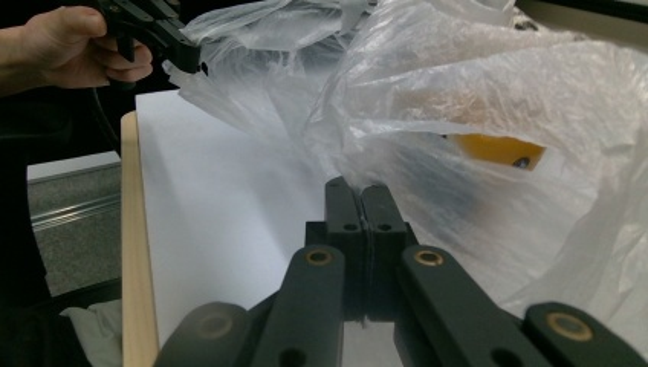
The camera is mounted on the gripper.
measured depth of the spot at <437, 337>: 5.4 centimeters
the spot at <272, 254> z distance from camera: 28.2 centimeters
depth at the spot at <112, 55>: 29.2 centimeters
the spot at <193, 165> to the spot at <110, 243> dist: 104.1 centimeters
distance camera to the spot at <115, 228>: 124.0 centimeters
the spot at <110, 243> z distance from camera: 118.4 centimeters
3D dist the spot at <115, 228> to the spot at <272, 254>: 121.4 centimeters
